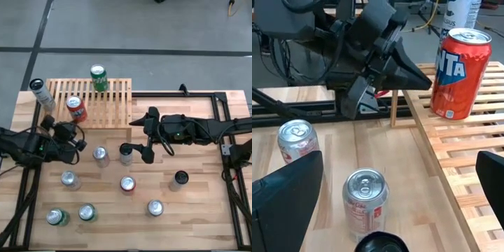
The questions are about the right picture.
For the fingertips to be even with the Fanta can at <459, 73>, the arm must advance 206 millimeters.
